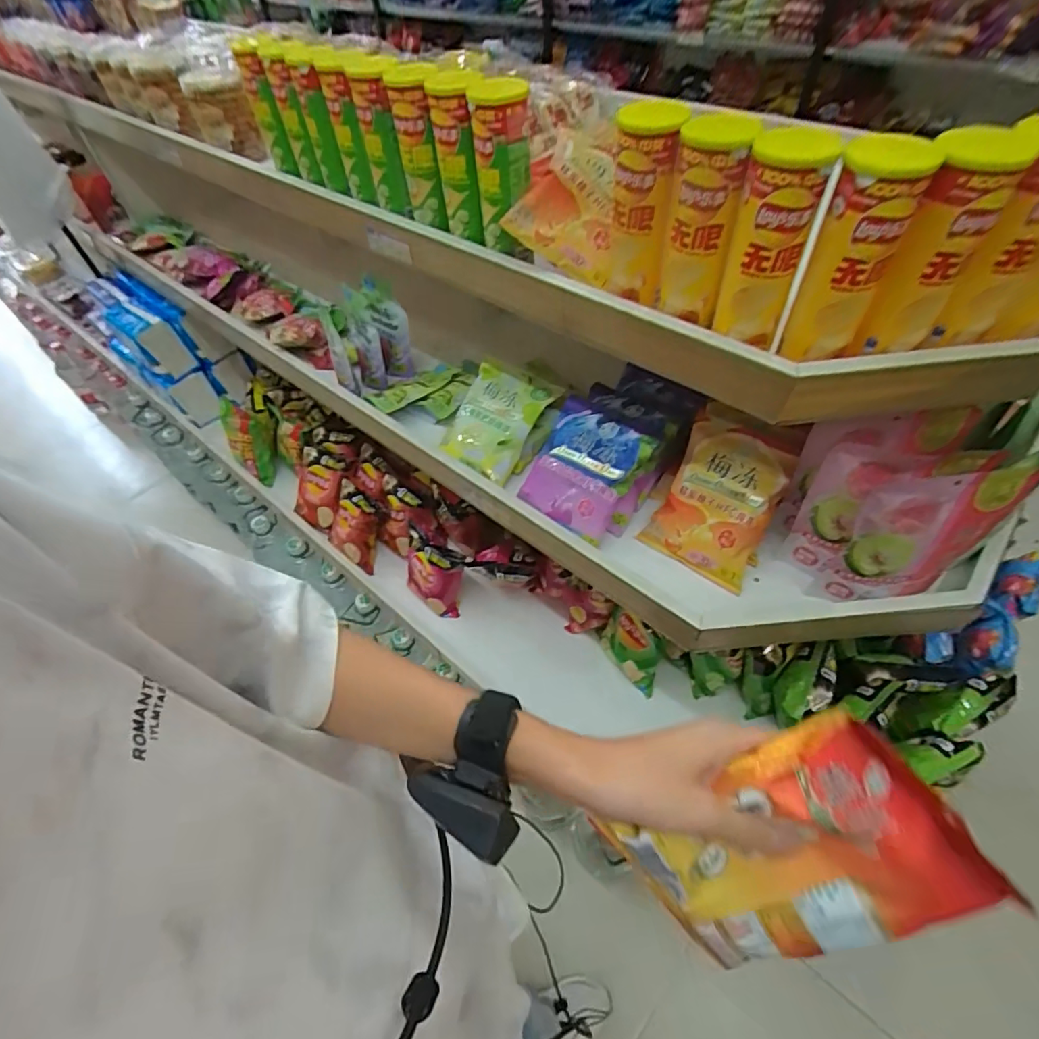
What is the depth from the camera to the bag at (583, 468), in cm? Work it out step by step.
Edge pixels: (627, 399), (560, 525)
Real span parallel to the image plane ≈ 22.3 cm
Span in the image = sqrt((627 - 560)^2 + (525 - 399)^2) = 143 px
Focal length ≈ 540 px
Depth = focal length * real span / span in the image = 540 * 22.3 / 143 = 84.2 cm
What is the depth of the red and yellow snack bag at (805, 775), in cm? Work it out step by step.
Edge pixels: (595, 823), (1031, 910)
Real span parallel to the image plane ≈ 27.3 cm
Span in the image = sqrt((1031 - 595)^2 + (910 - 823)^2) = 445 px
Depth = focal length * real span / span in the image = 540 * 27.3 / 445 = 33.1 cm
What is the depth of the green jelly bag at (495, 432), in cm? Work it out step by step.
Edge pixels: (534, 372), (481, 475)
Real span parallel to the image plane ≈ 20.0 cm
Span in the image = sqrt((534 - 481)^2 + (475 - 372)^2) = 116 px
Depth = focal length * real span / span in the image = 540 * 20.0 / 116 = 93.1 cm
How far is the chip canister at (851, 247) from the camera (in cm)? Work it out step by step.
Edge pixels: (903, 135), (791, 361)
Real span parallel to the image plane ≈ 22.9 cm
Span in the image = sqrt((903 - 791)^2 + (361 - 135)^2) = 252 px
Depth = focal length * real span / span in the image = 540 * 22.9 / 252 = 49.1 cm
